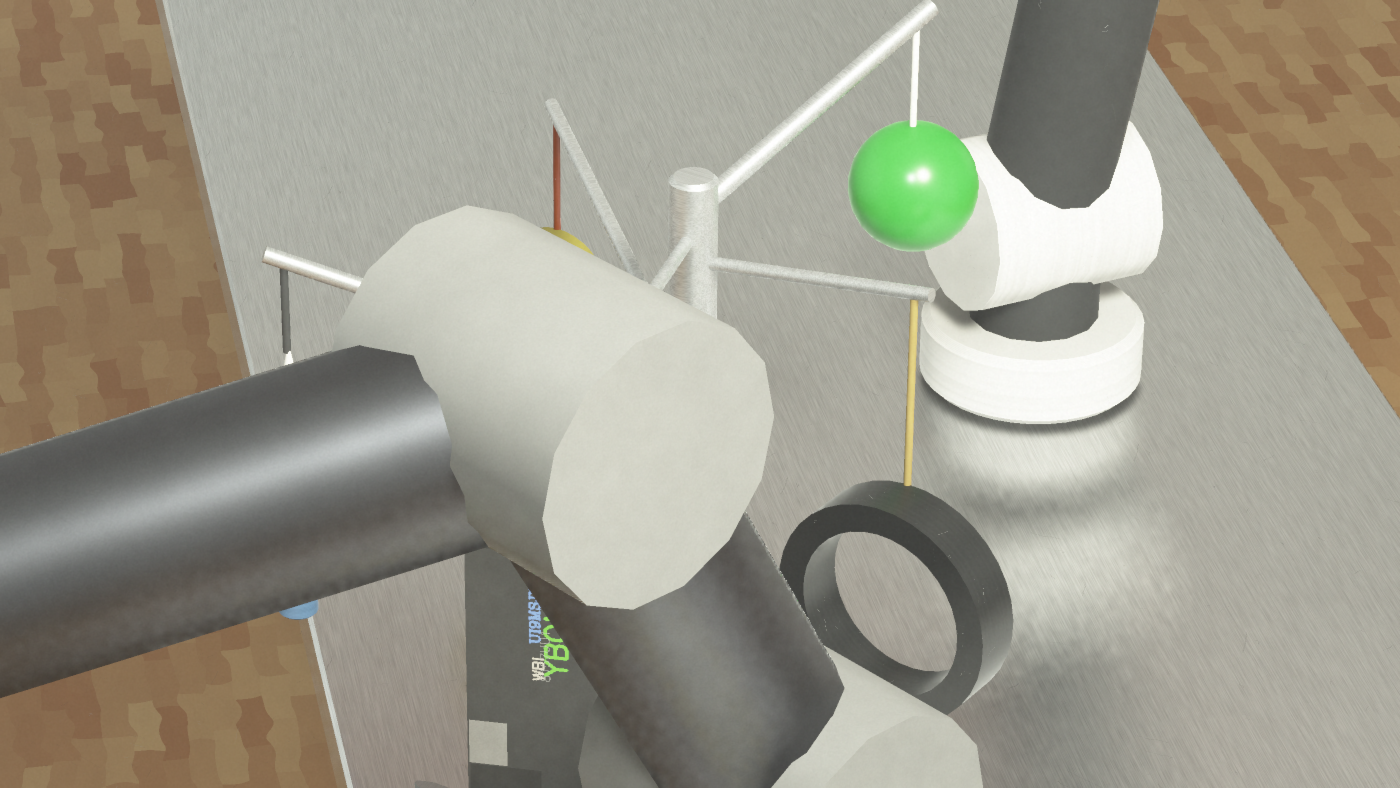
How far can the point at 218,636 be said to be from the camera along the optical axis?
3.255 m

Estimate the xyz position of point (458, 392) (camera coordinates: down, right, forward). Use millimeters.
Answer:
(0, -73, 1362)

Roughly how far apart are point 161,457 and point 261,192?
1004 mm

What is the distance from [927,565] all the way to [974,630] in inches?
1.29

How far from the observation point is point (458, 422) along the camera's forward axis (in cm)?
136.2

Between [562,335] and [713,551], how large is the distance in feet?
0.312

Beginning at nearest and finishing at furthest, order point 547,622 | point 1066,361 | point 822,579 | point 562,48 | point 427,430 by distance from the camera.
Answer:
point 427,430 < point 547,622 < point 822,579 < point 1066,361 < point 562,48

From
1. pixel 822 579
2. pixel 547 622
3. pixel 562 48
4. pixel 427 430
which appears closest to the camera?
pixel 427 430

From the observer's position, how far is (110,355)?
142.62 inches

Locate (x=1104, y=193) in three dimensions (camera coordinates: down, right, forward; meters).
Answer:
(-0.095, 0.192, 2.127)

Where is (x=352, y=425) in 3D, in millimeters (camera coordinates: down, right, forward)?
(10, -106, 1368)

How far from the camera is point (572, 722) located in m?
1.697

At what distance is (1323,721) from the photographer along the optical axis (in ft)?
6.347

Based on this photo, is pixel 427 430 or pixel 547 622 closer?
pixel 427 430

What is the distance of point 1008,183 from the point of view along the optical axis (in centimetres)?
211.0

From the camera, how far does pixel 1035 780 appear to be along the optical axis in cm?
189.3

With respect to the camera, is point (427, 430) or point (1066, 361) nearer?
point (427, 430)

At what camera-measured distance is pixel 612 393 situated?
1.341 m

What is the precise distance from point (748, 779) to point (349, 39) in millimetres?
1113

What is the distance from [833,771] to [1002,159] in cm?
67.5

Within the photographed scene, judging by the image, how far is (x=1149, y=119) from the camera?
2456 millimetres

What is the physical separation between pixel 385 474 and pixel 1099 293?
86.0 cm

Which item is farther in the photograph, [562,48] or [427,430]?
[562,48]
